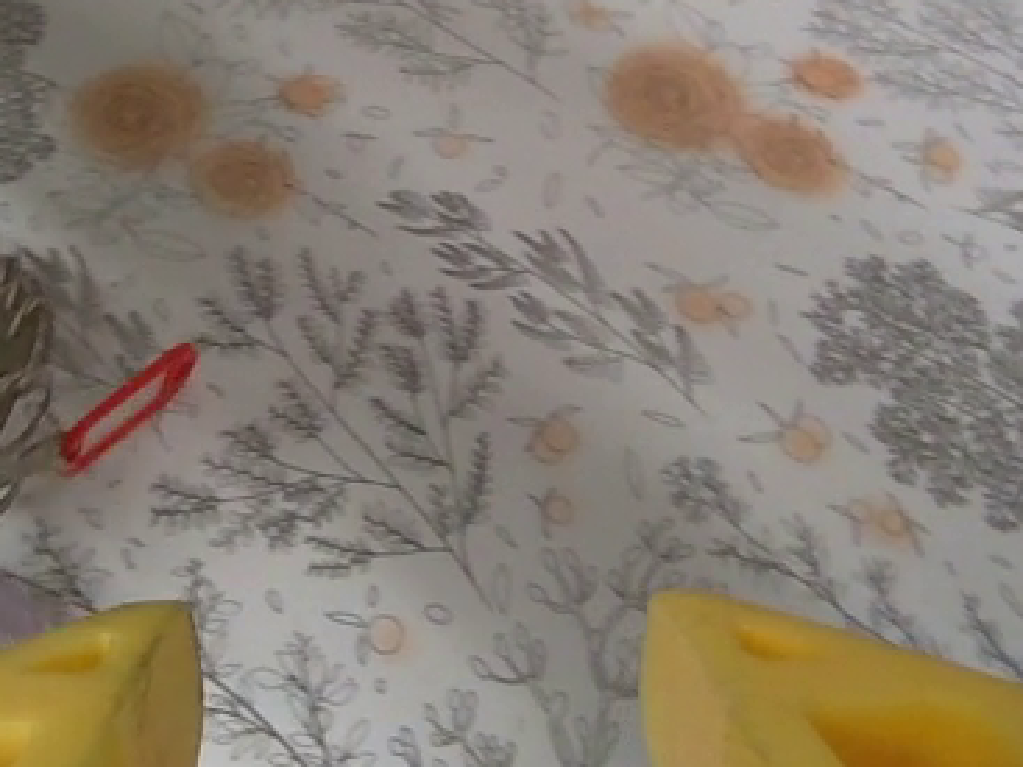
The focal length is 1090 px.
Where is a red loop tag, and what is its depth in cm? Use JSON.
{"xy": [126, 405], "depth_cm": 28.8}
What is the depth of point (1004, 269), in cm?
33.2
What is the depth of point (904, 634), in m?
0.27
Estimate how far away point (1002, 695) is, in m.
0.07
